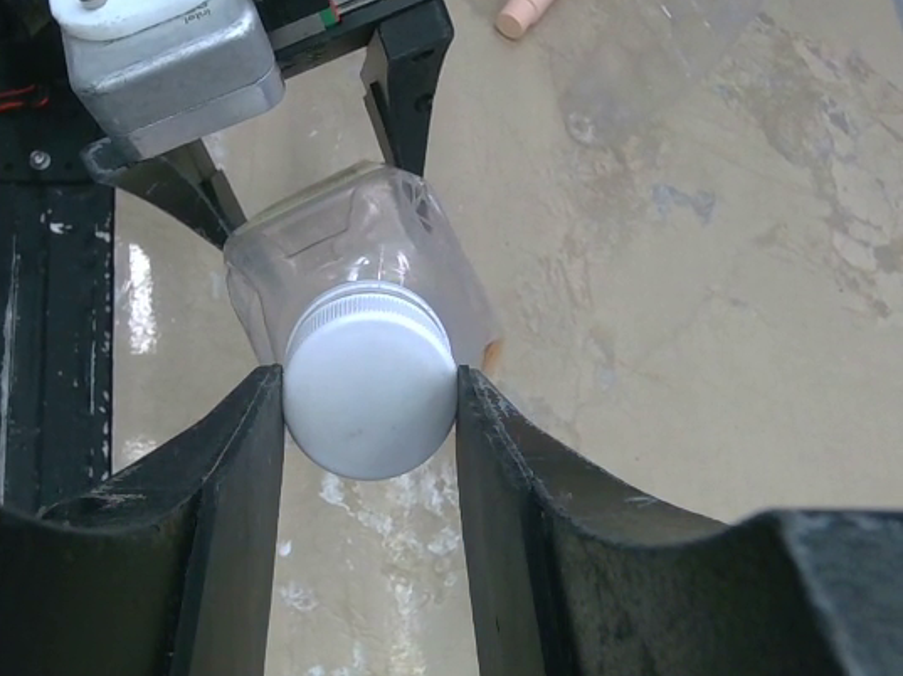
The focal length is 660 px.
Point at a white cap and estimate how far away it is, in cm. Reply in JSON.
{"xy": [370, 379], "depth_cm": 13.9}
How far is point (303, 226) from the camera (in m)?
0.199
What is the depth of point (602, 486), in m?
0.082
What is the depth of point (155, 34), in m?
0.136
